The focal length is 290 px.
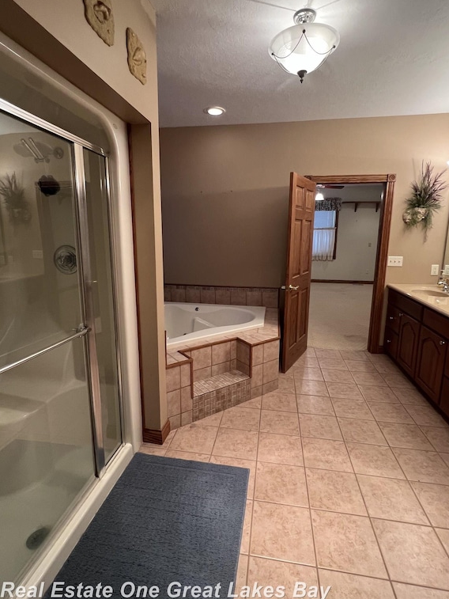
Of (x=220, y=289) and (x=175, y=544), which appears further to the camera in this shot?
(x=220, y=289)

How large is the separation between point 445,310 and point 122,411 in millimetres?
2376

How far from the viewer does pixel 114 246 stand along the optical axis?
1598mm

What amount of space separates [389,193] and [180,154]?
234cm

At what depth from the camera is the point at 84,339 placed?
1.55 metres

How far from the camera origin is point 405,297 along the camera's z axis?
2.86m

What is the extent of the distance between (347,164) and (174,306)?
2487 millimetres

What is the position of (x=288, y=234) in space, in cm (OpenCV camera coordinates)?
(61, -62, 275)

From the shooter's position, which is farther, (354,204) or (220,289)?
(354,204)

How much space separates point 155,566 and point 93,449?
620mm

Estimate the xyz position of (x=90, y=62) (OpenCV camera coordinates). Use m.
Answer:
(-0.50, -0.89, 1.06)

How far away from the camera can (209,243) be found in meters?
3.48

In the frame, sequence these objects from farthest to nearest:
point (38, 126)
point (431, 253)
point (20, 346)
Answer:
point (431, 253), point (20, 346), point (38, 126)

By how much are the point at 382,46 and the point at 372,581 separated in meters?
2.86

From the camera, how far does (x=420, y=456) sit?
1908 millimetres

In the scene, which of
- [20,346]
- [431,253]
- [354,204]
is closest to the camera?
[20,346]

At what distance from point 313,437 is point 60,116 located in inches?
94.9

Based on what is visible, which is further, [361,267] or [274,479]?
[361,267]

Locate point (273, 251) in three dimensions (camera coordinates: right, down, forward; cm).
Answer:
(57, -57, 338)

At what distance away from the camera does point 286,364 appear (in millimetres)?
2986

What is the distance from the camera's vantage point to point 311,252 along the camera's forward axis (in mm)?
3296

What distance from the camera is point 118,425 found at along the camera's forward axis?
6.06 ft

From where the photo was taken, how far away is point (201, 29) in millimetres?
1689
